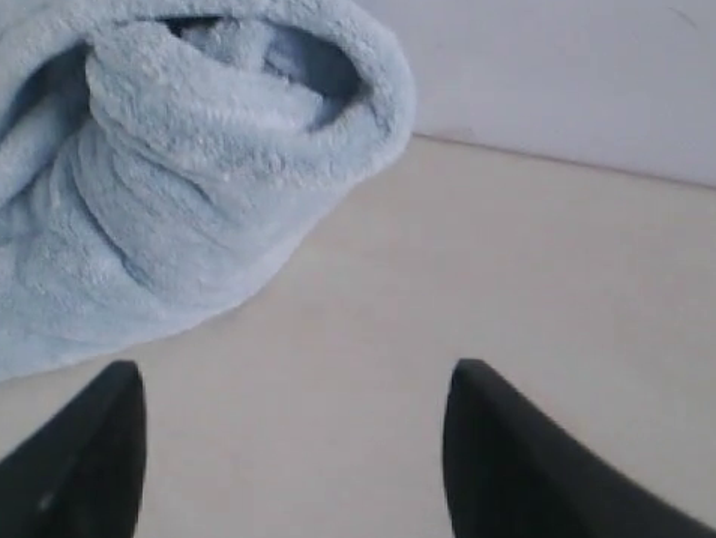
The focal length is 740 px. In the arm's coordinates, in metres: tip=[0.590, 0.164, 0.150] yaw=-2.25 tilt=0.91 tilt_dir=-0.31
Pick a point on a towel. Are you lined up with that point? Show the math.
Towel: pixel (149, 108)
Going straight down, the gripper lands at: (485, 510)
Offset right in the picture: about -0.071 m
Offset up in the picture: about 0.109 m
Picture right, in the arm's axes = (cos(yaw), sin(yaw)) = (cos(-2.25), sin(-2.25)) = (-0.628, -0.778)
Picture up, in the arm's axes = (-sin(yaw), cos(yaw)) = (0.778, -0.628)
Move = offset right * picture right + offset up * picture up = -0.071 * (-0.628, -0.778) + 0.109 * (0.778, -0.628) = (0.129, -0.013) m
Goal = tip + move = (0.590, 0.164) + (0.129, -0.013) = (0.719, 0.151) m
Length of the move = sqrt(0.129^2 + (-0.013)^2) = 0.130 m
Lined up (within 0.02 m)? 0.130 >= 0.02, so no
